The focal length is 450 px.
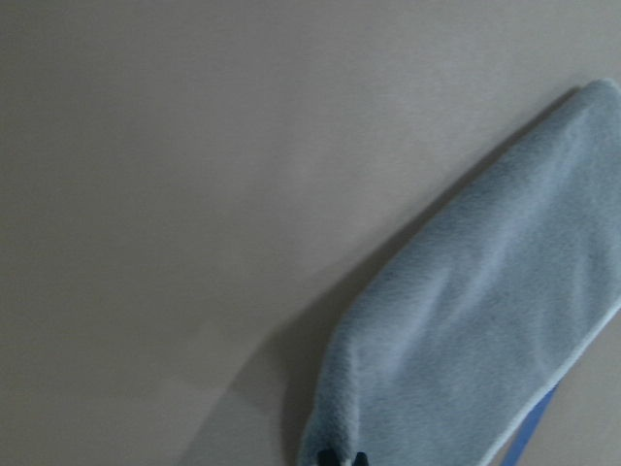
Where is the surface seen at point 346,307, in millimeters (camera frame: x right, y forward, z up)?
(16, 199, -32)

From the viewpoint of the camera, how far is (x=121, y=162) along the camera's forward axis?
0.534 feet

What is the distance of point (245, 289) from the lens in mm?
182

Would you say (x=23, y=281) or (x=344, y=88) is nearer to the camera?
(x=23, y=281)

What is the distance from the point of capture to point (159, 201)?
0.552 feet

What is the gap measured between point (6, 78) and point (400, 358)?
182 mm

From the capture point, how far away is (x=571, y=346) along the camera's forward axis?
0.797 feet

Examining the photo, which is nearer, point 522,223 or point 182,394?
point 182,394

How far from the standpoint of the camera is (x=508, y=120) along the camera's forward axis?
0.229 meters

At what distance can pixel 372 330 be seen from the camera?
19.0 centimetres

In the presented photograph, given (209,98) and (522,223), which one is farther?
(522,223)

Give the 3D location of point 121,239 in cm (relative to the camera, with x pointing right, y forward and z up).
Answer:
(-6.9, 16.4, -0.2)

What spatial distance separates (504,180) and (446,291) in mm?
63

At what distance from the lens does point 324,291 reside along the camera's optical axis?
19.5 centimetres

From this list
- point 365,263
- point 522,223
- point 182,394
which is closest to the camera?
point 182,394

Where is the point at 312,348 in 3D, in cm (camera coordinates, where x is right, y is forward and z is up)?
(0.1, 19.5, -4.9)

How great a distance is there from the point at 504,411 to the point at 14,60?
25.6 centimetres

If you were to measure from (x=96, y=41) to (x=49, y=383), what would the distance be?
0.121m

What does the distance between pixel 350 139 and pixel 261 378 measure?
0.108 m

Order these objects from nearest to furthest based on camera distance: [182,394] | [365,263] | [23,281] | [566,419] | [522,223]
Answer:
[23,281]
[182,394]
[365,263]
[522,223]
[566,419]

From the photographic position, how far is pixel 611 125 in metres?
0.246

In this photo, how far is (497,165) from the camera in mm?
223

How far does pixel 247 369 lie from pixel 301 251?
53mm
